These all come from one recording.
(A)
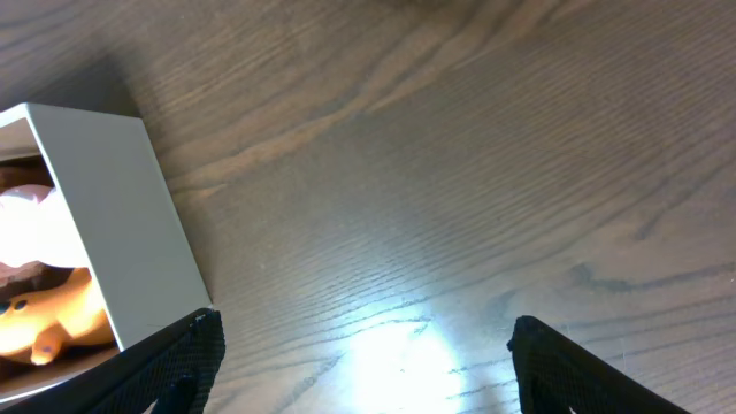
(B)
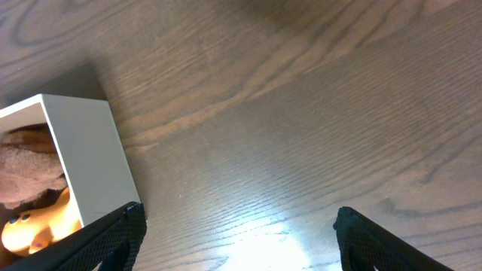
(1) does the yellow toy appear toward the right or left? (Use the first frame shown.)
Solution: left
